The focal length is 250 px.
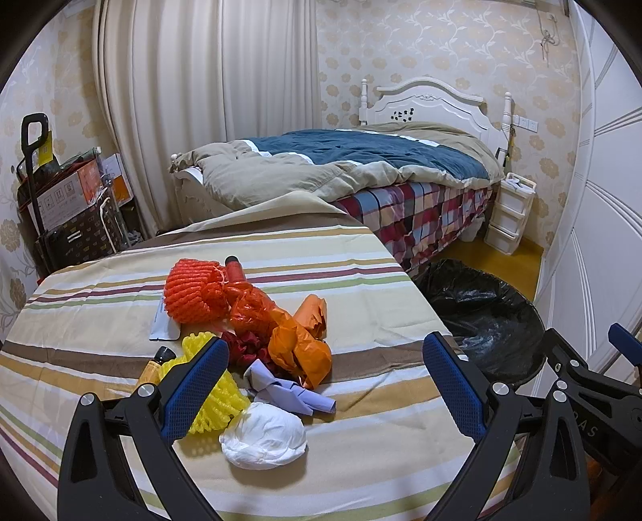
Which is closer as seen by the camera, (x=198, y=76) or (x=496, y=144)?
(x=198, y=76)

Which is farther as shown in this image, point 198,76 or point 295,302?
point 198,76

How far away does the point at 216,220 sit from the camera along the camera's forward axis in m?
0.413

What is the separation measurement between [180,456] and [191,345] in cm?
9.9

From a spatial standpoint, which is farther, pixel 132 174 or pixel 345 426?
pixel 132 174

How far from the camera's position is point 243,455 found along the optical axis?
116mm

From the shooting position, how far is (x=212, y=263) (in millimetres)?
251

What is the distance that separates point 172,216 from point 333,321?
198.4 cm

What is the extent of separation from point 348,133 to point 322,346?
1.884m

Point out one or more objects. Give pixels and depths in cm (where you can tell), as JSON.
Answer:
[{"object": "white sachet", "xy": [163, 327], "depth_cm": 22.7}, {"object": "red-capped tube", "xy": [234, 267], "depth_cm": 29.3}, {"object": "black cap", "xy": [165, 354], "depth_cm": 18.8}, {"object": "table", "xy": [100, 321]}]

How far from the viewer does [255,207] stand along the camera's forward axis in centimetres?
41.1

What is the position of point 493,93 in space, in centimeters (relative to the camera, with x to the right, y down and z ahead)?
(139.3, -143.6, 123.8)

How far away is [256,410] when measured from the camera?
0.140 metres

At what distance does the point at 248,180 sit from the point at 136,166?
153.3 cm

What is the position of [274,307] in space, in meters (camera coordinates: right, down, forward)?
(-0.044, 0.036, 0.224)

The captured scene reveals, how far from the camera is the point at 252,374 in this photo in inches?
6.56

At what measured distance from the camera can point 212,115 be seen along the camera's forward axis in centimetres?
154.5

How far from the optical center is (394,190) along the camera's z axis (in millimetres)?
687
